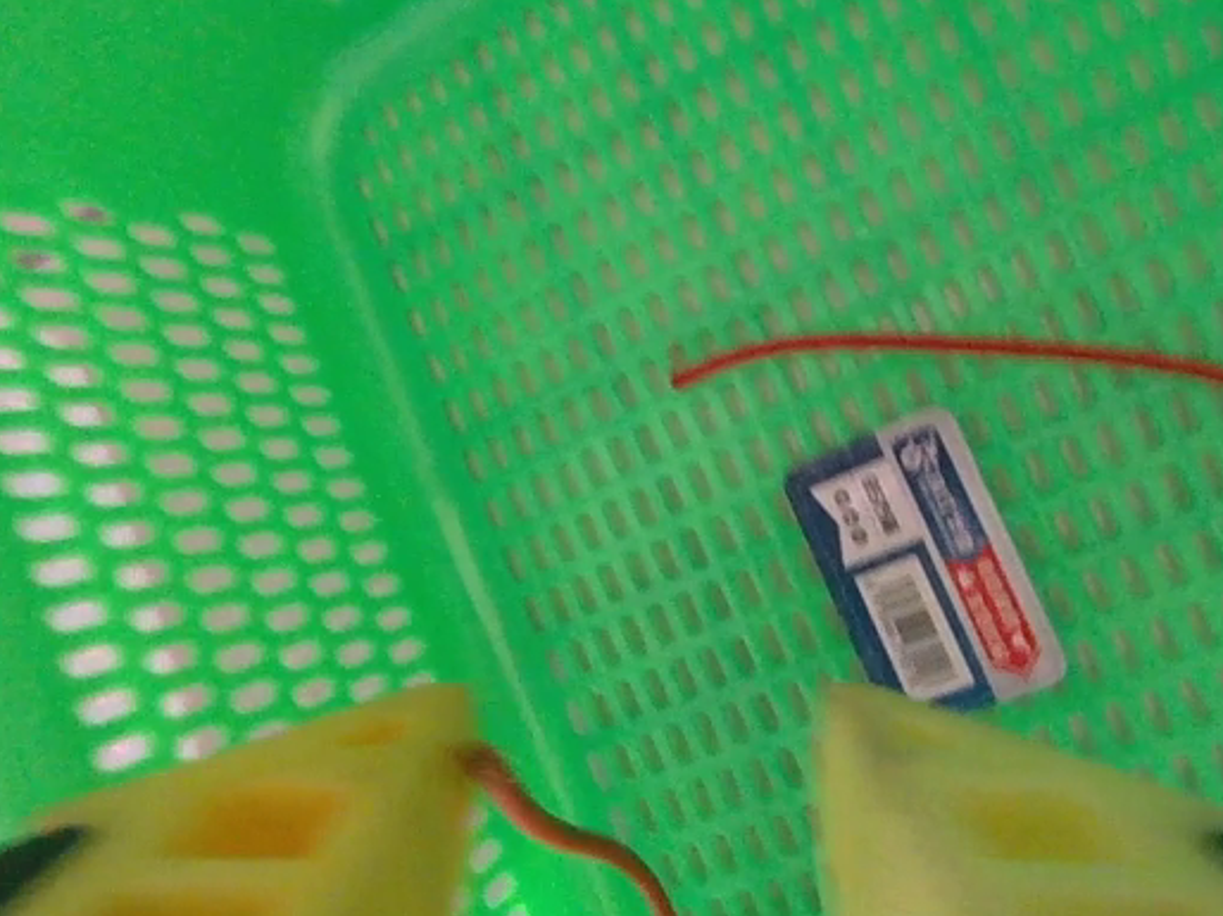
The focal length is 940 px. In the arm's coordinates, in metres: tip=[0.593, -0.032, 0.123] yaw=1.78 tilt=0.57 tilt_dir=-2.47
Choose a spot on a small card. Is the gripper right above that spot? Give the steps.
Small card: at (926, 562)
Spot straight below the gripper: (780, 586)
Error right in the picture ≈ 0.028 m
Error up in the picture ≈ 0.005 m
Picture right, in the arm's axes = (cos(yaw), sin(yaw)) = (cos(1.78), sin(1.78)) = (-0.208, 0.978)
Picture up, in the arm's axes = (-sin(yaw), cos(yaw)) = (-0.978, -0.208)
Move = error right * picture right + error up * picture up = 0.028 * (-0.208, 0.978) + 0.005 * (-0.978, -0.208) = (-0.011, 0.026) m
New position = tip + move = (0.593, -0.032) + (-0.011, 0.026) = (0.582, -0.006) m
Distance to move = sqrt((-0.011)^2 + 0.026^2) = 0.028 m
Lined up (within 0.02 m)? 0.028 >= 0.02, so no
